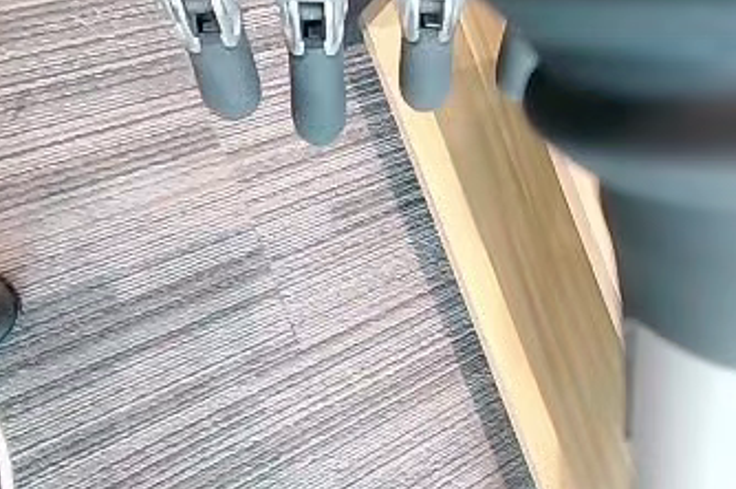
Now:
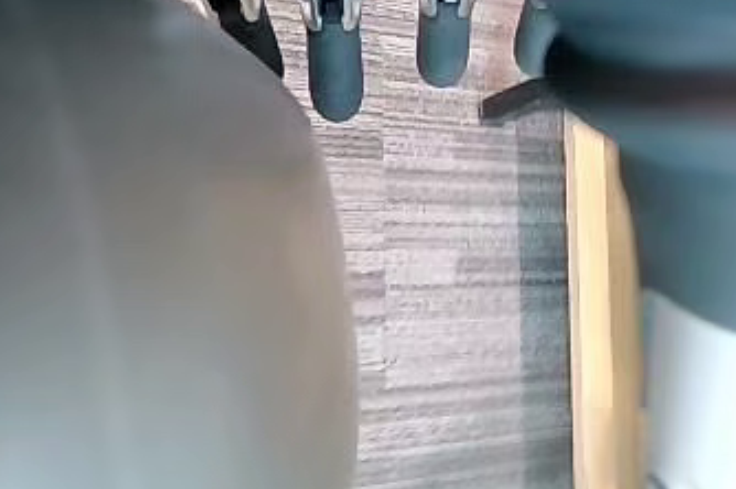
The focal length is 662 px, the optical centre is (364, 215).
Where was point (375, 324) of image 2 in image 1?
[270, 298]
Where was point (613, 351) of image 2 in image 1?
[483, 244]
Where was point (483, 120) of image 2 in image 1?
hidden
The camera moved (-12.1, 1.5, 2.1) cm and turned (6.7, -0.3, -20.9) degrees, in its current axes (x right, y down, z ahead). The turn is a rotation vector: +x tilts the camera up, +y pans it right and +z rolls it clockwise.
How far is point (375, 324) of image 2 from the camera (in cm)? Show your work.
Same point in image 1: (270, 298)
Lens distortion: small
Corrected for the turn = (270, 298) rotated by (-6.7, 0.3, 20.9) degrees = (234, 337)
Shift in x = 234 − 375 = -141 px
Pixels from centre = 234 − 364 = -130 px
Depth = (focal length × move right − pixels from centre × move ahead) / shift = (662 × (-12.1) − (-130) × 2.1) / (-141) = (-8010.2 − (-273)) / (-141) = -7737.2 / (-141) = 54.9 cm
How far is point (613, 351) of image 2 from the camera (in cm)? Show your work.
Same point in image 1: (483, 244)
Lens distortion: small
Corrected for the turn = (483, 244) rotated by (-6.7, 0.3, 20.9) degrees = (456, 363)
Shift in x = 456 − 613 = -157 px
Pixels from centre = 456 − 364 = 92 px
Depth = (focal length × move right − pixels from centre × move ahead) / shift = (662 × (-12.1) − 92 × 2.1) / (-157) = (-8010.2 − 193.2) / (-157) = -8203.4 / (-157) = 52.3 cm
